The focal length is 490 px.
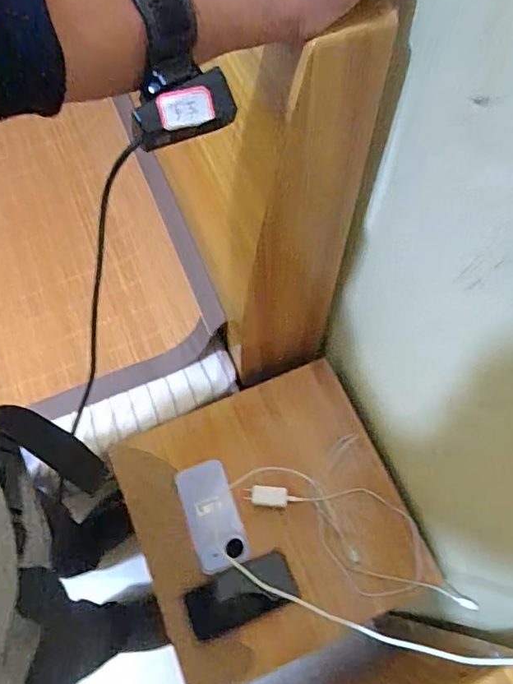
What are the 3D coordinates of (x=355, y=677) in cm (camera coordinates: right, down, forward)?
(20.3, 68.9, 95.8)

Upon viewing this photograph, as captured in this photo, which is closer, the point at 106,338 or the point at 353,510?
the point at 353,510

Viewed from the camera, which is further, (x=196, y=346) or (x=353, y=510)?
(x=196, y=346)

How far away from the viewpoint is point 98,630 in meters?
0.901

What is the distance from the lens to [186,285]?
91.3cm

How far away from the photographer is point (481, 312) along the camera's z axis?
458 millimetres

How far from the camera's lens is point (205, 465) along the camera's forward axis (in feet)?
2.525

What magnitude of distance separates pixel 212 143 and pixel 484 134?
301 millimetres

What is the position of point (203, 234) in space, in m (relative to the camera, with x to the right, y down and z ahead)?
(-0.093, -0.187, 0.879)

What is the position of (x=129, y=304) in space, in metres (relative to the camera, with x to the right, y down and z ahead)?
(-0.240, -0.069, 0.938)

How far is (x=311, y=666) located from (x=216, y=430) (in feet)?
1.939

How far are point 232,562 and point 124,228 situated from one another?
644mm

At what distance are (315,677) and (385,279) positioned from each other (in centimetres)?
85.7

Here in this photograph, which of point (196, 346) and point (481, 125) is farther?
point (196, 346)

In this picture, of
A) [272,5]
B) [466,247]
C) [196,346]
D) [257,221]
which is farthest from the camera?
[196,346]

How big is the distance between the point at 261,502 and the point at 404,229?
435 millimetres

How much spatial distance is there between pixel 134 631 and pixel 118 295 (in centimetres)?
76.4

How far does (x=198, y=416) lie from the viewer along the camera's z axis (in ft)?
2.698

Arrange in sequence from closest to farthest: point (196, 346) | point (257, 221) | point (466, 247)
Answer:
1. point (466, 247)
2. point (257, 221)
3. point (196, 346)

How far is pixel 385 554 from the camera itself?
2.357 ft

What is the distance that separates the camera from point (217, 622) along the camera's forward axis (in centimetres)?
67.2

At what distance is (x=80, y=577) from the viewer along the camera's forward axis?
3.696 feet

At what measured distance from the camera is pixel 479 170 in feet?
1.318
